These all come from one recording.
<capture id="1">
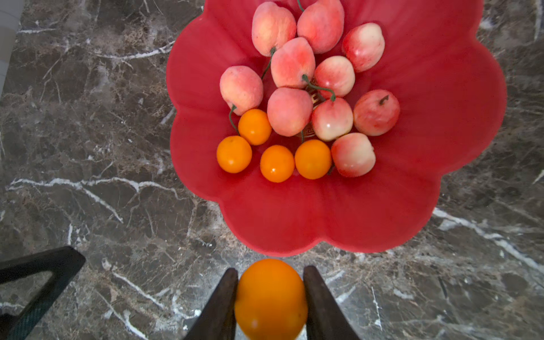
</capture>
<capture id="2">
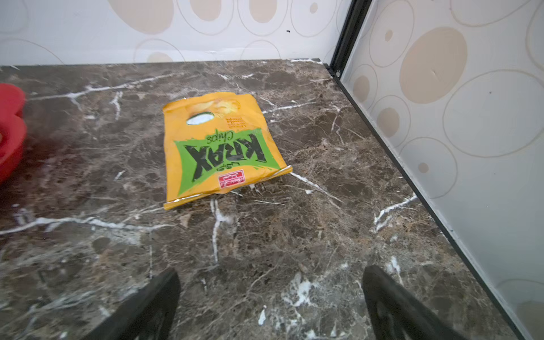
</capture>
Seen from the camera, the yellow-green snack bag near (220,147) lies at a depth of 26.5 cm.
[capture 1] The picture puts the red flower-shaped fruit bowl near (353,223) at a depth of 14.7 cm.
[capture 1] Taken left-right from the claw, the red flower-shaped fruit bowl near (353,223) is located 6.2 cm to the right.
